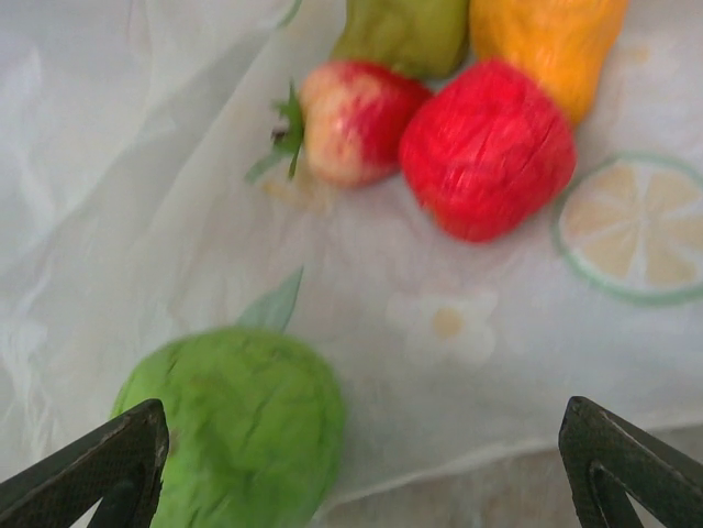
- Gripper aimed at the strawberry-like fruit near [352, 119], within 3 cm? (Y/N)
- N
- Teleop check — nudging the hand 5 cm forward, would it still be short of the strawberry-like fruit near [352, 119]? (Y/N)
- Y
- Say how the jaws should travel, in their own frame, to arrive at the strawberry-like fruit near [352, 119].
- left: 0.005 m / up: 0.049 m / forward: 0.117 m
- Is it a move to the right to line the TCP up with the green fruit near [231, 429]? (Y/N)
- N
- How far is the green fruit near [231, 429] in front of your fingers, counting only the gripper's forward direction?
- 0.011 m
